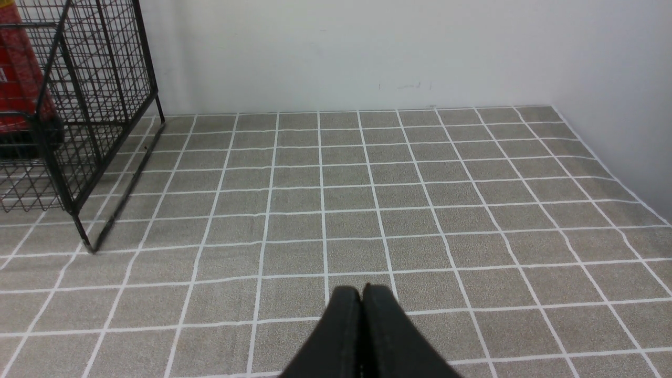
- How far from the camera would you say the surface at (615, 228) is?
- about 41.6cm
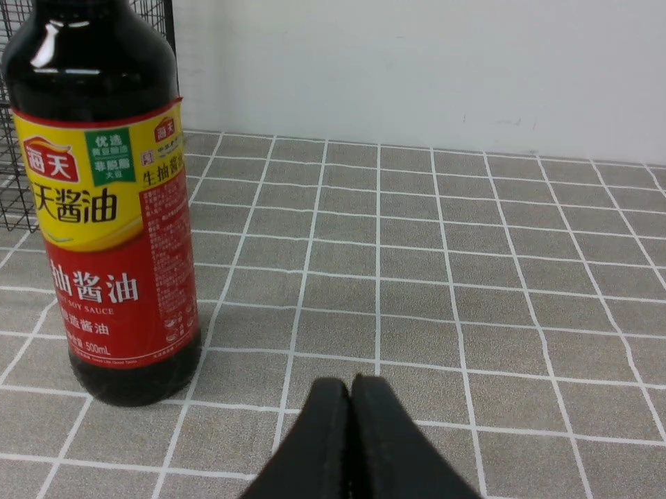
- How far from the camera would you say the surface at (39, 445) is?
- about 29.9cm
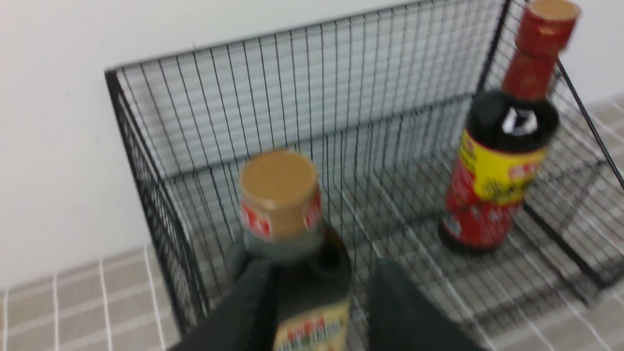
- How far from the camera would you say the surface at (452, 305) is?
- about 44.3cm
